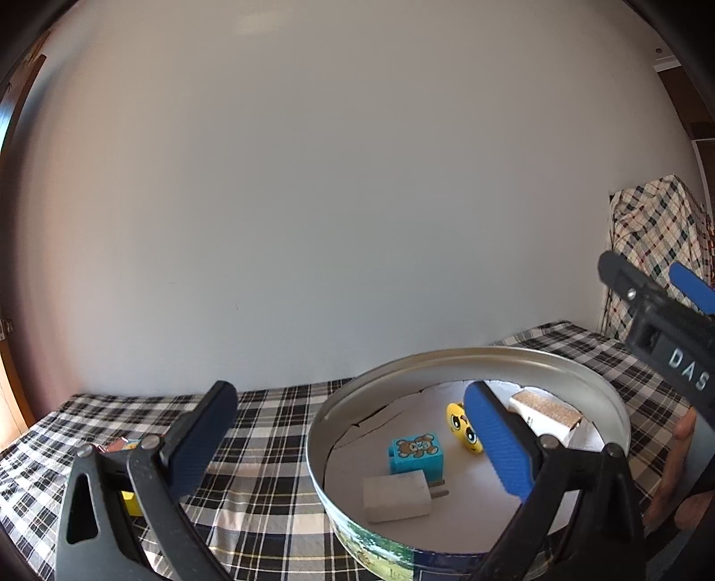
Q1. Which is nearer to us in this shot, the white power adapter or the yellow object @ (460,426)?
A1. the white power adapter

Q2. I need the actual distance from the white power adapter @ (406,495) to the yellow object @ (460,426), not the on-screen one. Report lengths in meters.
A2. about 0.091 metres

